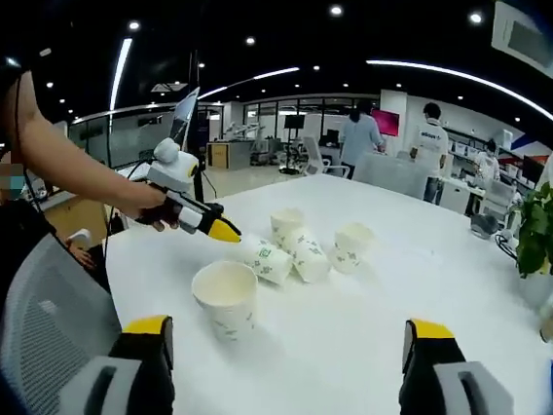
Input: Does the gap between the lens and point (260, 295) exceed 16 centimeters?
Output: Yes
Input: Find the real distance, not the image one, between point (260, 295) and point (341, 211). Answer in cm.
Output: Around 46.5 centimeters
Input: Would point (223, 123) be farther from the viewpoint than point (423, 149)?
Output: Yes
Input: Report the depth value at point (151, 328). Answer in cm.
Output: Around 7.5 centimeters
